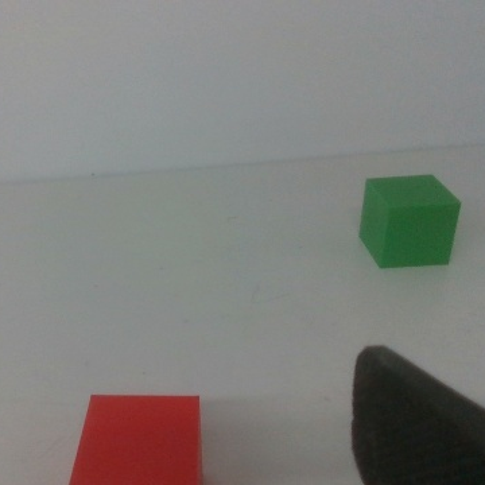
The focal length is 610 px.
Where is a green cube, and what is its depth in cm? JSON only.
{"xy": [410, 217], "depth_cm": 43.4}
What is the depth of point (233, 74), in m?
0.604
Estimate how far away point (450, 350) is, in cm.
37.1
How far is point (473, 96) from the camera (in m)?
0.623
